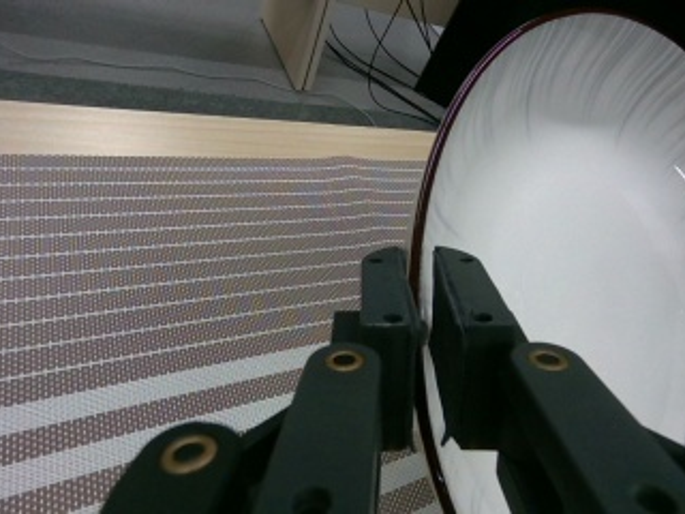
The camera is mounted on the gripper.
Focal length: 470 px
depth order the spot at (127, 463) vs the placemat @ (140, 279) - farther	the placemat @ (140, 279)
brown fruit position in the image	brown fruit not visible
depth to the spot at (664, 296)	7.1 inches
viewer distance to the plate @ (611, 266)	7.0 inches
